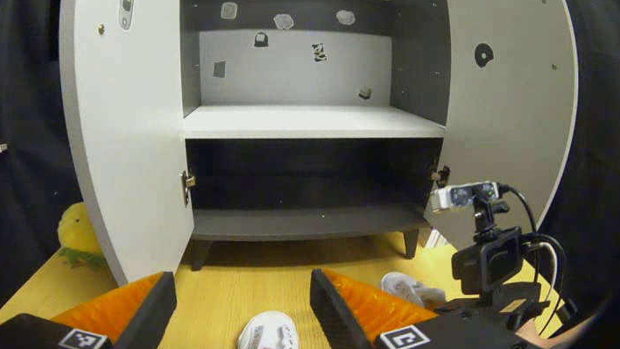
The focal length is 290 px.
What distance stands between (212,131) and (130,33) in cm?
23.0

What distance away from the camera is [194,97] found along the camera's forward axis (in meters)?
0.556

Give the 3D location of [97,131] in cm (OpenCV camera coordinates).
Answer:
(-15.1, -3.2, 15.6)

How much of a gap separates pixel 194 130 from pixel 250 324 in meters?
0.359

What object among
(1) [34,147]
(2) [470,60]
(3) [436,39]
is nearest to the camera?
(2) [470,60]

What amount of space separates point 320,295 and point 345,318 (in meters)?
0.037

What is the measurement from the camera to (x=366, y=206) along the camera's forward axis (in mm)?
579

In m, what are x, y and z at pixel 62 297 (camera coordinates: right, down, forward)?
(-0.435, 0.296, 0.326)

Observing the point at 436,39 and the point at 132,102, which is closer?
the point at 132,102

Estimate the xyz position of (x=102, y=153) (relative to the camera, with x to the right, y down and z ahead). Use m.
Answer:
(-0.152, -0.014, 0.165)

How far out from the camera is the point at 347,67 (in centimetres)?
65.6

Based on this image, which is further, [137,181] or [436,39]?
[436,39]

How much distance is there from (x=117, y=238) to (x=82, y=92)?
0.459 ft

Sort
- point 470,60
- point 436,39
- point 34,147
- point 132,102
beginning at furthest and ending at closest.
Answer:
point 34,147, point 436,39, point 470,60, point 132,102

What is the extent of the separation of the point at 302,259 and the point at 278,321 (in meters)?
0.209

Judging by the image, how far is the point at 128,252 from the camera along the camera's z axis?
0.209 m

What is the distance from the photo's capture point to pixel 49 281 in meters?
0.347

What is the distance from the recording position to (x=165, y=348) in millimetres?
313

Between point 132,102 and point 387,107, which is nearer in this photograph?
point 132,102

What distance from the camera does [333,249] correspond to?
2.053 ft

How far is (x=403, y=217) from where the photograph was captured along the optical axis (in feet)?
1.788

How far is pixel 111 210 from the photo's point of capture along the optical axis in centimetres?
18.2

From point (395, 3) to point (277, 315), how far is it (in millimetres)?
803
